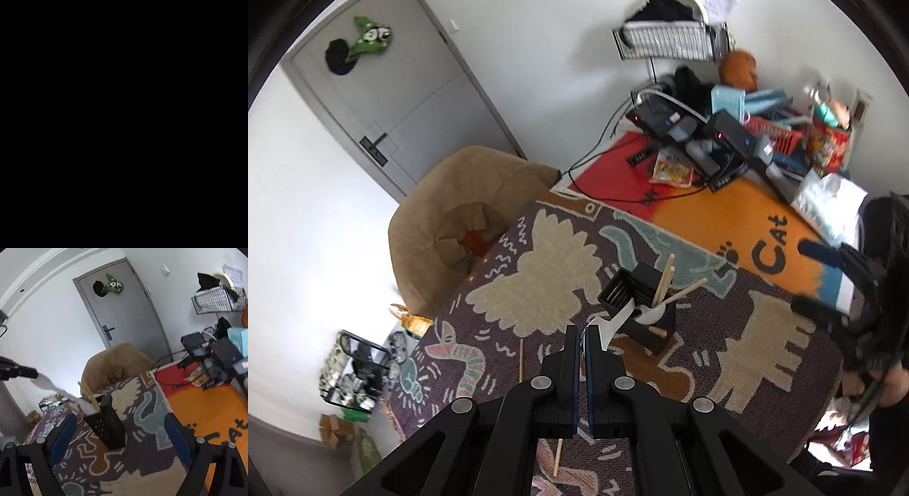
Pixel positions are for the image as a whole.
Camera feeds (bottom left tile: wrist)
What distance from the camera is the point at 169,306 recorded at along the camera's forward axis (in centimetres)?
108.1

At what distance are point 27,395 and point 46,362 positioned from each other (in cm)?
104.3

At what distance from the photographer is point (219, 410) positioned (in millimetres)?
229

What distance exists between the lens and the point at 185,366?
42.4 cm

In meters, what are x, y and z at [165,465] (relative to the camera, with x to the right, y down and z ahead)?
(0.081, 0.175, 0.175)

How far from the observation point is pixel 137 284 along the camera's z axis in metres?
1.457

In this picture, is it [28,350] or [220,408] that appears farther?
[28,350]

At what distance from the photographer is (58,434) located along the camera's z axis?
2.95 inches

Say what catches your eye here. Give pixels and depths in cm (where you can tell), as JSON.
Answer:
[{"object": "black slotted utensil holder", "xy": [107, 425], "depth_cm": 23.8}, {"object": "white plastic utensil", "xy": [54, 386]}]

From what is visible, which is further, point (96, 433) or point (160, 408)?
point (160, 408)

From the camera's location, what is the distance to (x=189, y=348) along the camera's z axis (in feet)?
1.236

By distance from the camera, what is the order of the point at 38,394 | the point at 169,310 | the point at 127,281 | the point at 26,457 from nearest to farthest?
the point at 26,457
the point at 169,310
the point at 127,281
the point at 38,394

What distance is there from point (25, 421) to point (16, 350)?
1636 millimetres

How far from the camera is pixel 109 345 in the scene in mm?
1778

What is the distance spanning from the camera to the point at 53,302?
4.922ft

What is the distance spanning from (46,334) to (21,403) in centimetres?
186.6

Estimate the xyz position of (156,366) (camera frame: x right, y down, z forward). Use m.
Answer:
(0.181, -0.031, 0.671)

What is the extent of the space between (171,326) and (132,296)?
728 millimetres
